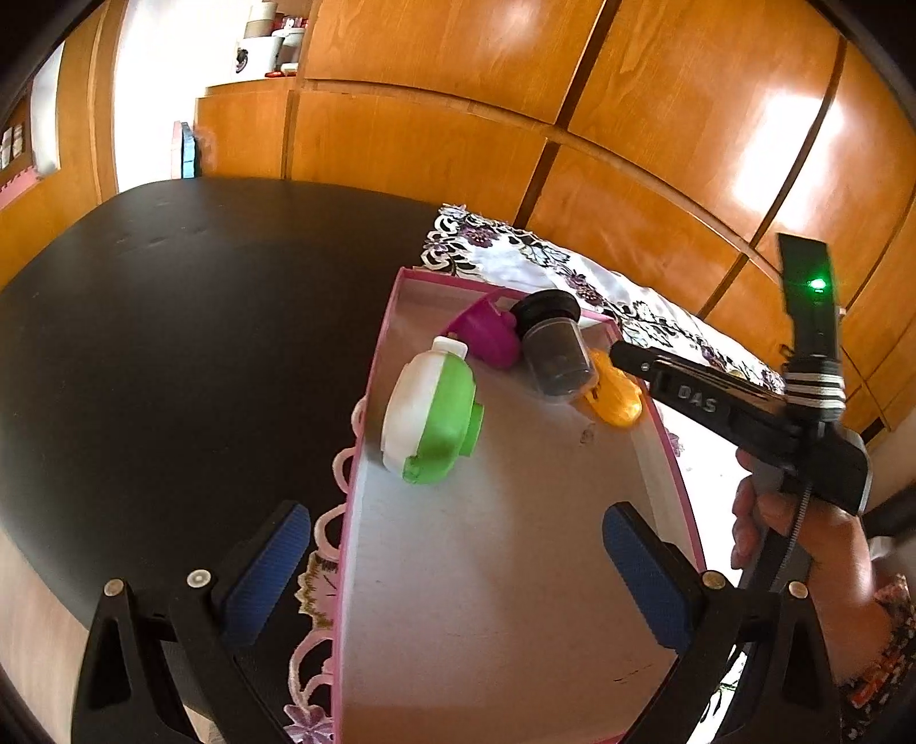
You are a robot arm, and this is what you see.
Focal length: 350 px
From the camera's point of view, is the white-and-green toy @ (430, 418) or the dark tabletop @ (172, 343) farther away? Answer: dark tabletop
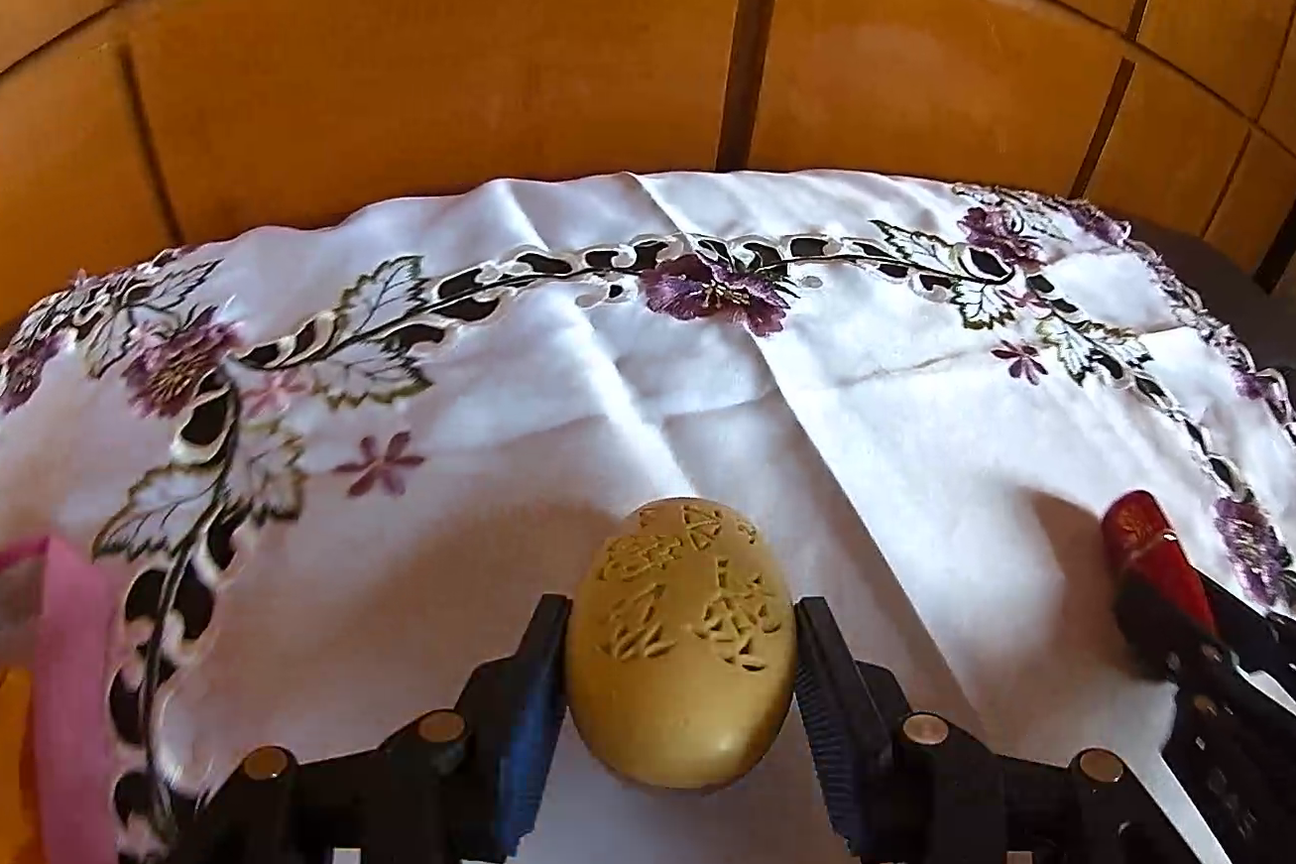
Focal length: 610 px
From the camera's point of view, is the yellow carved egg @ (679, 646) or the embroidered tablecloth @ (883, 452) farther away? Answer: embroidered tablecloth
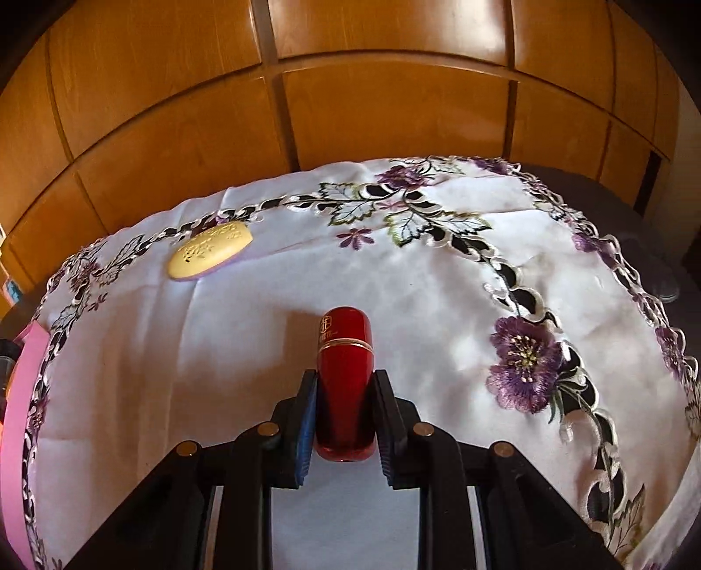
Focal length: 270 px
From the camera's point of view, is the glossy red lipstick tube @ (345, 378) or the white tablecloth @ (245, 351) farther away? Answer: white tablecloth
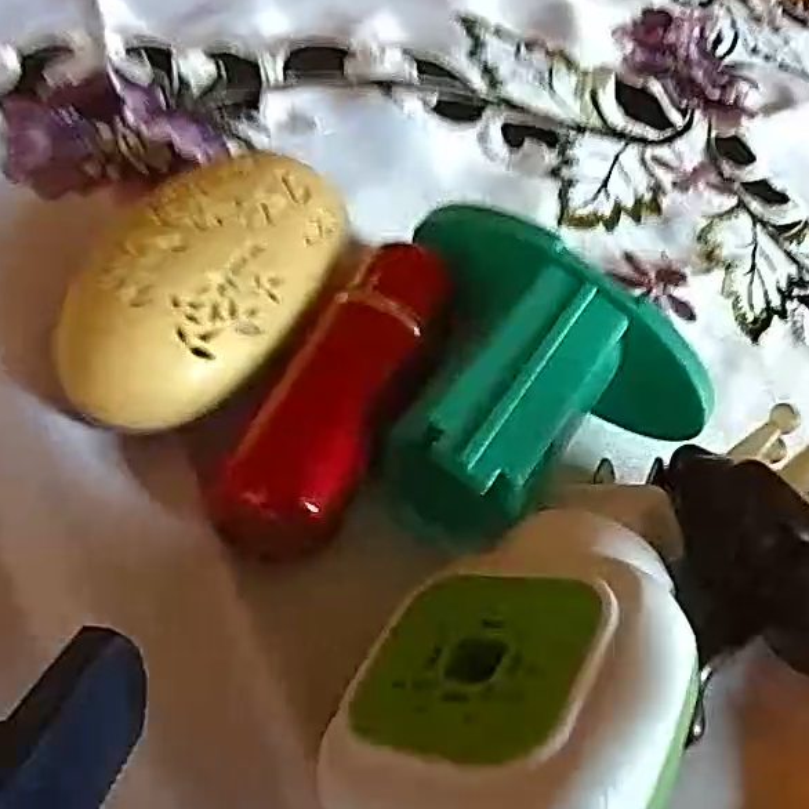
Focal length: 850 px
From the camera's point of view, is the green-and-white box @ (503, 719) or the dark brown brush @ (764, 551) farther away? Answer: dark brown brush
